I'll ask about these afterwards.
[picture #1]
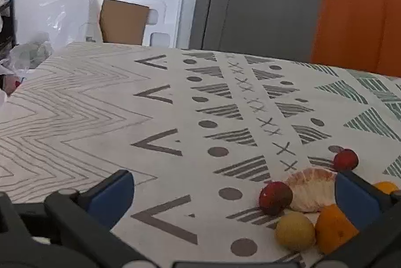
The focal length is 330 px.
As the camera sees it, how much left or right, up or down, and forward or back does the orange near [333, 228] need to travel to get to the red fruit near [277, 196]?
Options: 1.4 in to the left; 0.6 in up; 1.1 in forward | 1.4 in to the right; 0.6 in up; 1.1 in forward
1.4 in to the left; 0.6 in up; 1.1 in forward
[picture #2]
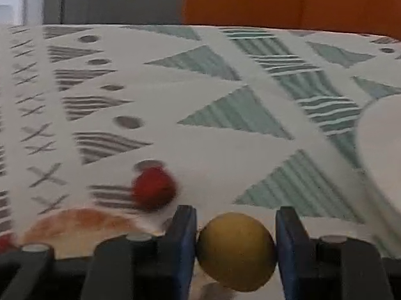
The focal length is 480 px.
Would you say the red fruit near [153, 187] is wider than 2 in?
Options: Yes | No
No
